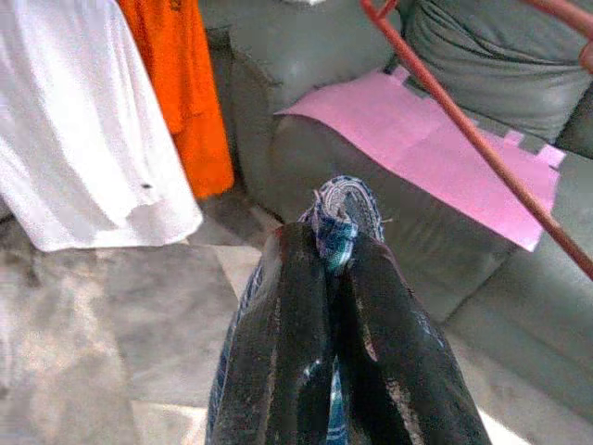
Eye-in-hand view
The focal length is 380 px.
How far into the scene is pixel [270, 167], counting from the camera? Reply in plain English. I'd estimate 92.4 centimetres.
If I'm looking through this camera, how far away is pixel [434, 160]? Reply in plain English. About 75.0 centimetres from the camera.
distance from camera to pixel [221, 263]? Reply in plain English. About 101.7 centimetres from the camera.
